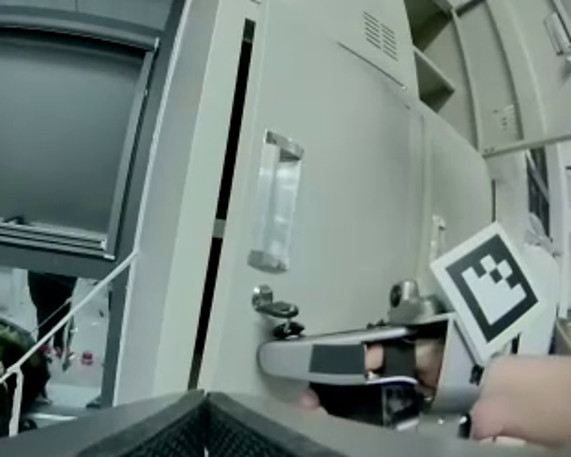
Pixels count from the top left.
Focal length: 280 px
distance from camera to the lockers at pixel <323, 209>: 29.1 centimetres.
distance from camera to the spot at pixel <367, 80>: 35.5 centimetres.
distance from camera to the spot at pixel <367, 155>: 33.7 centimetres.
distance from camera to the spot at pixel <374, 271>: 33.1 centimetres.
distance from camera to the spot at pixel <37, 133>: 72.9 centimetres.
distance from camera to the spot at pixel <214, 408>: 9.0 centimetres.
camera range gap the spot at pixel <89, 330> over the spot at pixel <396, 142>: 72.4 centimetres.
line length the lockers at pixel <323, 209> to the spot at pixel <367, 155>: 10.0 centimetres.
